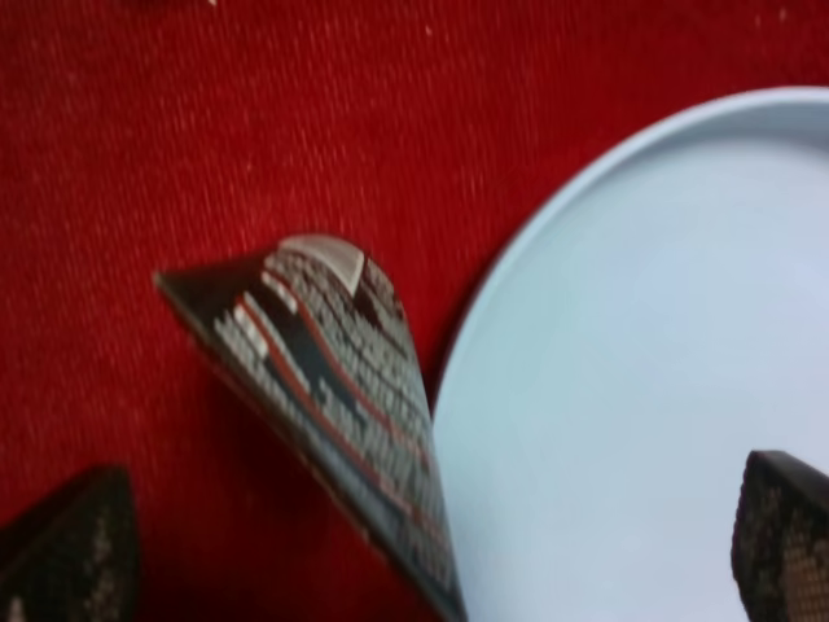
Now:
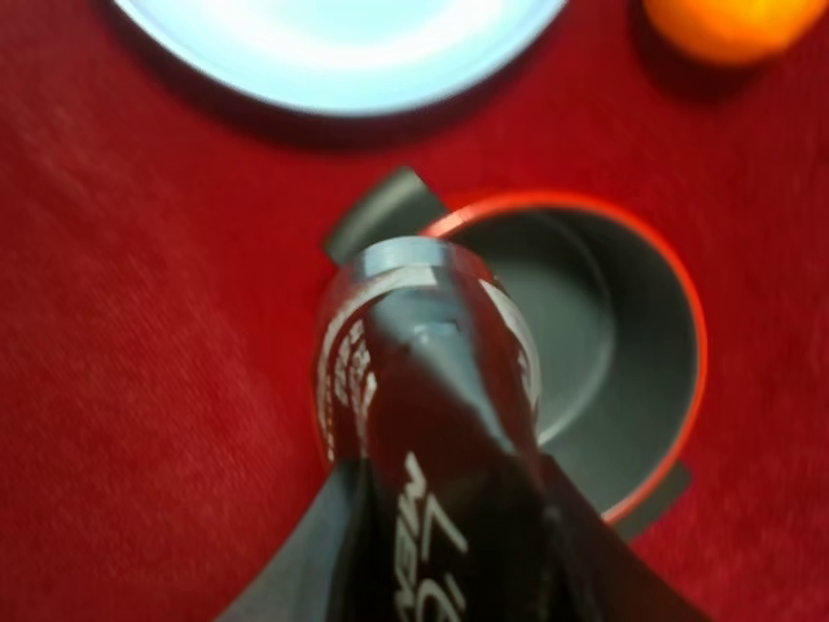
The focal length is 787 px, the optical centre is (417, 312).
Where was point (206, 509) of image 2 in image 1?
out of view
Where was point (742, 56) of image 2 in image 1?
out of view
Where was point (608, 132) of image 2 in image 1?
out of view
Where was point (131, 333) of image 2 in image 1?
out of view
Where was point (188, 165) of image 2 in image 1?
out of view
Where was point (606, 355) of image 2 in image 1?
out of view
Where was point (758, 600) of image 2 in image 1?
out of view
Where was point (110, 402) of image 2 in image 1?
out of view
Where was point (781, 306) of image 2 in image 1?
out of view
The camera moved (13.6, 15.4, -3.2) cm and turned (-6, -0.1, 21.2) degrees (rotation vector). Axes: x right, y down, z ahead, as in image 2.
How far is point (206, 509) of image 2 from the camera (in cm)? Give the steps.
In image 1: out of view, so can't triangulate
Estimated depth ≈ 35.5 cm
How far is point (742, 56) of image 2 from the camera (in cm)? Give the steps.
In image 1: out of view, so can't triangulate
Estimated depth ≈ 32.2 cm
